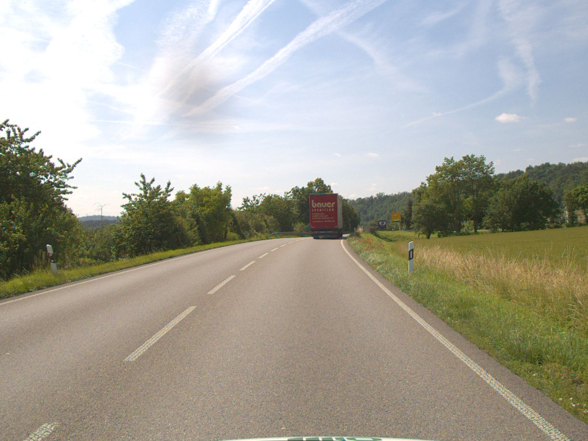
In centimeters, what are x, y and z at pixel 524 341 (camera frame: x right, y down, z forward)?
(269, 134, 688)

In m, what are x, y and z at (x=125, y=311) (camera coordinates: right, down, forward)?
(-2.82, 1.44, 10.00)

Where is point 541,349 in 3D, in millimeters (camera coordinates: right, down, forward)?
(2803, 1389, 6676)

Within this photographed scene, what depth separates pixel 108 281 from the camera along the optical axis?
15.5 metres

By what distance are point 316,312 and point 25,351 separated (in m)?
4.54

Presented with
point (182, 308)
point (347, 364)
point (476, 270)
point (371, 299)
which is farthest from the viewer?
point (476, 270)

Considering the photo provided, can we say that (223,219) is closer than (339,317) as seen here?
No

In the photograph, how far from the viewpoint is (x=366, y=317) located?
943 cm

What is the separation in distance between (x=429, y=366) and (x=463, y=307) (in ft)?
11.0

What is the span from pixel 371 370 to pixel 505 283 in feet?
24.2

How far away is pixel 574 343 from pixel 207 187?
165ft

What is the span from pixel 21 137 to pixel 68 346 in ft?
89.0

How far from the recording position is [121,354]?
6.73 metres

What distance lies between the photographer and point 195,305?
1065cm

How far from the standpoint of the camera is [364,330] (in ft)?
27.2

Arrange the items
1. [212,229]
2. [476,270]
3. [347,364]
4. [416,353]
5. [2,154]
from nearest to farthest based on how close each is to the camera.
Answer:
[347,364], [416,353], [476,270], [2,154], [212,229]

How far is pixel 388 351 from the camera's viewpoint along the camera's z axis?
7.03 meters

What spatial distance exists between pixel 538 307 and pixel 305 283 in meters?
5.72

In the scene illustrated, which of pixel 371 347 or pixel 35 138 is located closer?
pixel 371 347

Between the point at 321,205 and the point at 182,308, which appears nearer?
the point at 182,308

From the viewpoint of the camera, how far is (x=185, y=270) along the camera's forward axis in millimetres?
18748

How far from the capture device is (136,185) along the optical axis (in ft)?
124

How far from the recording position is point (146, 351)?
6.89 metres
